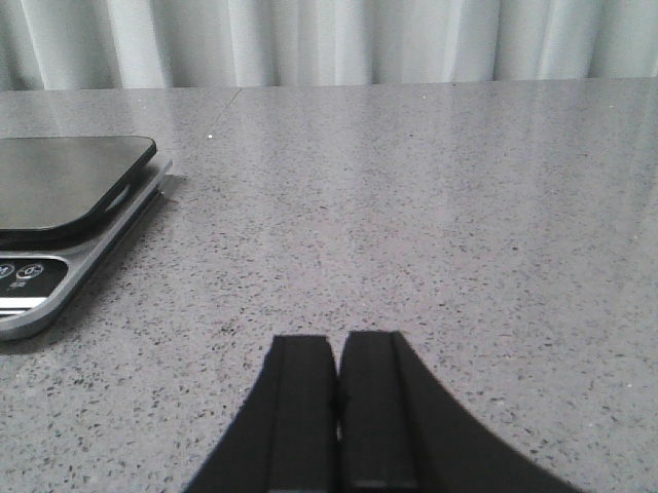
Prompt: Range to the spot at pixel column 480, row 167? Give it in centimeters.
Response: 40.2 cm

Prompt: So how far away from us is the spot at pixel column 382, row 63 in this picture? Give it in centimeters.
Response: 67.6 cm

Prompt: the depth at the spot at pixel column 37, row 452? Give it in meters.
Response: 0.184 m

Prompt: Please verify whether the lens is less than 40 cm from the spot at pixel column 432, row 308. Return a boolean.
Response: true

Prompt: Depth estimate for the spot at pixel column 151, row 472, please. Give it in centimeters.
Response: 17.5 cm

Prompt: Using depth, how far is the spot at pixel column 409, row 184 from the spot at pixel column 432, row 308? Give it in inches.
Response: 5.9 in

